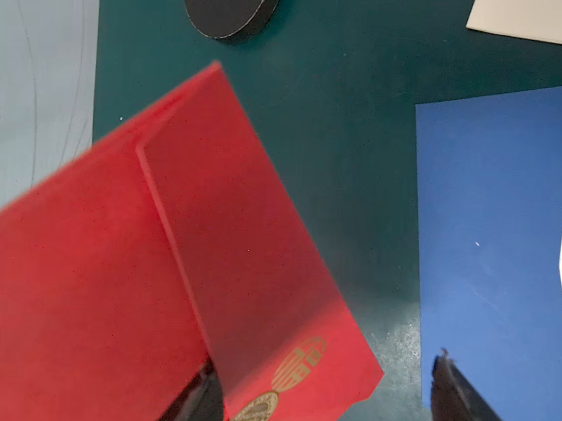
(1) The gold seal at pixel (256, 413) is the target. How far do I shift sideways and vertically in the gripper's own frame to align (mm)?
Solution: left 24 mm / down 38 mm
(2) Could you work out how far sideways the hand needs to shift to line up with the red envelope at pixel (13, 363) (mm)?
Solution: left 59 mm
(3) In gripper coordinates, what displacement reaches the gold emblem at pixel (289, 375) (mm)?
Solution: left 12 mm / down 26 mm / forward 22 mm
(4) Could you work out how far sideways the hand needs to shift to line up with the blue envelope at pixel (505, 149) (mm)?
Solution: right 128 mm
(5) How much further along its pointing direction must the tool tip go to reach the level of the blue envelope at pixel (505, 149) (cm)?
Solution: 15.9 cm
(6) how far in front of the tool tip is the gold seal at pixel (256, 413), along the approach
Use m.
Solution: 0.016 m
